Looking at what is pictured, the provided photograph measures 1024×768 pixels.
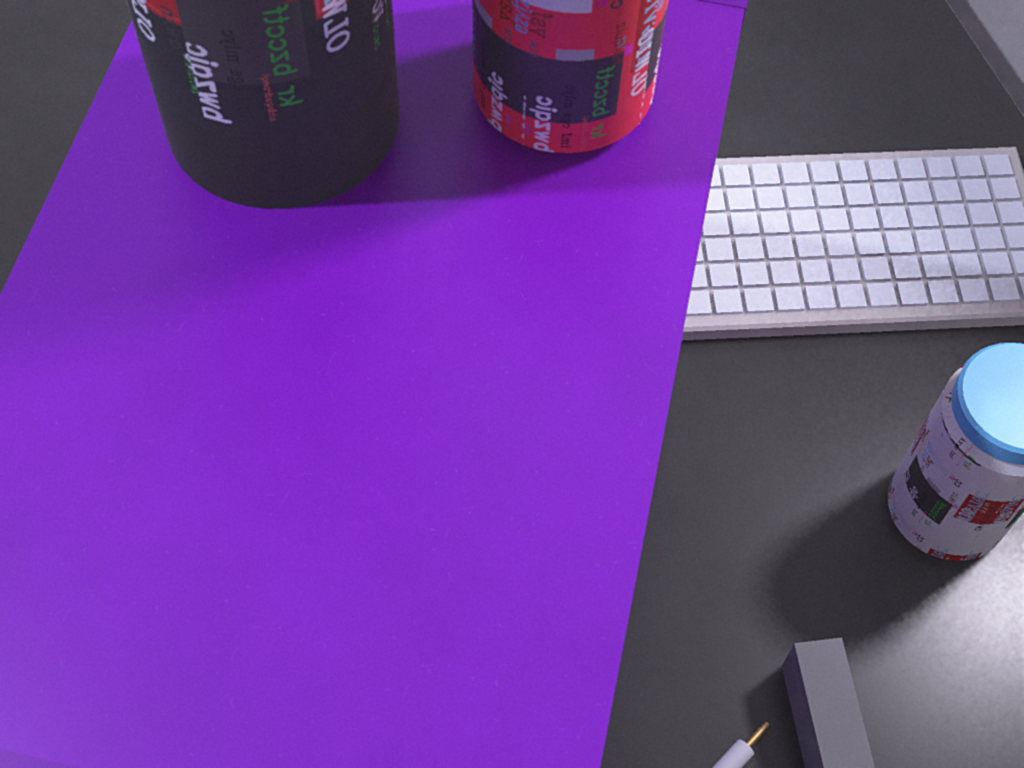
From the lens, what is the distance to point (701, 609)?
781 millimetres

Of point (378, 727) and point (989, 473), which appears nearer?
point (378, 727)

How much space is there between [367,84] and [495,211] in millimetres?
67

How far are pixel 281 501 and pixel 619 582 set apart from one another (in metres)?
0.112

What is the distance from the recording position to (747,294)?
86.4 cm

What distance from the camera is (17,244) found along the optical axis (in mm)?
891

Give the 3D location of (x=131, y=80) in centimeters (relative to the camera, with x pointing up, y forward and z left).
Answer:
(11.6, 54.4, 14.6)

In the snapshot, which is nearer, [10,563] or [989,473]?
[10,563]

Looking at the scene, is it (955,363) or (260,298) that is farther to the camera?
(955,363)

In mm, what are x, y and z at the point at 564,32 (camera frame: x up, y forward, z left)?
(116, 469, -17)

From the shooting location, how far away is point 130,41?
0.554m

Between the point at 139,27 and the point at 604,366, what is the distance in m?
0.190

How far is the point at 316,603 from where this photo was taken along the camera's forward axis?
1.450 ft

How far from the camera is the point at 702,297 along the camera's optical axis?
2.829ft

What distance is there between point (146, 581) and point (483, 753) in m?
0.119

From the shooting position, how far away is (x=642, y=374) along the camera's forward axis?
1.591 feet

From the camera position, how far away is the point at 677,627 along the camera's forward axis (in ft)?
2.546
